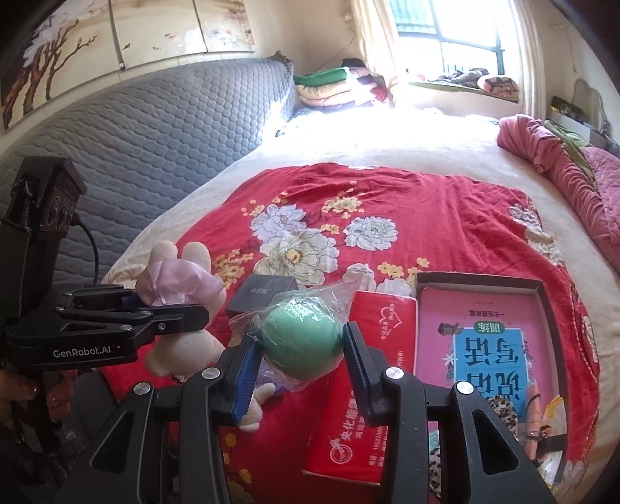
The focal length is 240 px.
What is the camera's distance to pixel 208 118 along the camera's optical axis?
0.864 metres

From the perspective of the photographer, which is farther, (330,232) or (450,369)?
(330,232)

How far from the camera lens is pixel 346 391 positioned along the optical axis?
0.169 m

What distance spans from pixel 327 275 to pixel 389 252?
11.5 cm

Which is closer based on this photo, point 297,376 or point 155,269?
point 297,376

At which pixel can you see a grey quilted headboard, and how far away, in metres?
(155, 136), 0.658 metres

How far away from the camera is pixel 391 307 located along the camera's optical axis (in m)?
0.217

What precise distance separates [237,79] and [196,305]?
1.378 m

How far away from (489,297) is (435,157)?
0.597 meters

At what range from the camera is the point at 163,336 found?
14.4cm

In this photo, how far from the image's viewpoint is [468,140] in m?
0.787

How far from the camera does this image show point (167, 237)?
0.584 meters

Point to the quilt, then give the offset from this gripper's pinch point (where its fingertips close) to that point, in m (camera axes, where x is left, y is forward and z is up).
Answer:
(426,202), offset (-0.275, 0.354, 0.181)

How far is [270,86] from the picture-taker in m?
1.225

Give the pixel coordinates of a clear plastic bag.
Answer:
[302, 341]

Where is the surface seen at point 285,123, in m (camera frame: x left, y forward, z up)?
(0.135, 1.375, 0.934)

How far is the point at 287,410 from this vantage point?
24.0 centimetres

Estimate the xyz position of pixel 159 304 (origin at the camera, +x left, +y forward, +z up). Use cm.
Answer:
(10.2, 14.3, -2.7)

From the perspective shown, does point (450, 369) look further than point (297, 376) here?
Yes

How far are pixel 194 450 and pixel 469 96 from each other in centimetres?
314.7

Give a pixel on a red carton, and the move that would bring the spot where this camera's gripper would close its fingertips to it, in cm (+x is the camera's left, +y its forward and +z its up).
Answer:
(340, 423), offset (-2.5, 2.1, -8.2)
